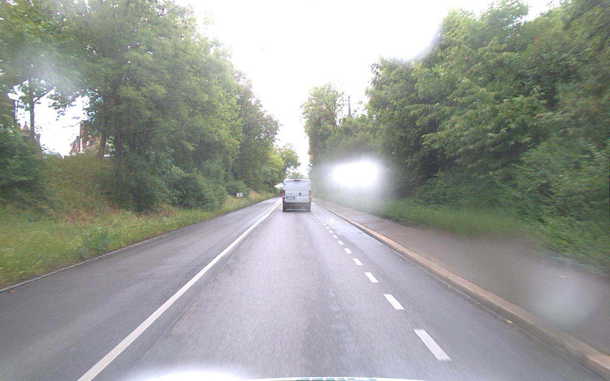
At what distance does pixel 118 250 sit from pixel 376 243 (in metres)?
7.28

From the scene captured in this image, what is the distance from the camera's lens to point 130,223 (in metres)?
17.7

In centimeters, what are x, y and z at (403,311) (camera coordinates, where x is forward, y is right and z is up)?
(649, 118, -149)

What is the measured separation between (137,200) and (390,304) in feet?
68.1

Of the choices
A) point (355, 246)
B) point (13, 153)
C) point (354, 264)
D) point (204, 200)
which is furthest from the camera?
point (204, 200)

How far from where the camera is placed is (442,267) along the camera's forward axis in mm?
9294

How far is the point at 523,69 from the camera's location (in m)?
12.4

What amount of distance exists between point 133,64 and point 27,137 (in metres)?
6.42

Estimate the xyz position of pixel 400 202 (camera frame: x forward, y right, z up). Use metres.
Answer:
(23.14, 4.10, -0.63)

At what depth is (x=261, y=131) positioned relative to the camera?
77.3 metres

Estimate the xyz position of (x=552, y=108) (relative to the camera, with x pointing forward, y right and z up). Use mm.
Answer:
(12811, 6050, 1887)

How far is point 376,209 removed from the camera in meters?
26.1

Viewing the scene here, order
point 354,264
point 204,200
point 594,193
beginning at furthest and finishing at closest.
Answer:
point 204,200
point 354,264
point 594,193

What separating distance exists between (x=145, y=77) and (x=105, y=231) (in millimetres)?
7149

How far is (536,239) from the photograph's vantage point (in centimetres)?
942

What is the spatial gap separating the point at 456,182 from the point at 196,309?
1285cm

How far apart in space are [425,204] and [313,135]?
5121 centimetres

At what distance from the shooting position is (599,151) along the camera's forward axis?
344 inches

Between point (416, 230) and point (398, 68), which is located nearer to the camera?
point (416, 230)

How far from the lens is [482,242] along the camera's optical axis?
12.1m

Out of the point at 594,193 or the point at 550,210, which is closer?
the point at 594,193

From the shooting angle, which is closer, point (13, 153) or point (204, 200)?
point (13, 153)

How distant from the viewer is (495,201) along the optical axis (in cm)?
1341
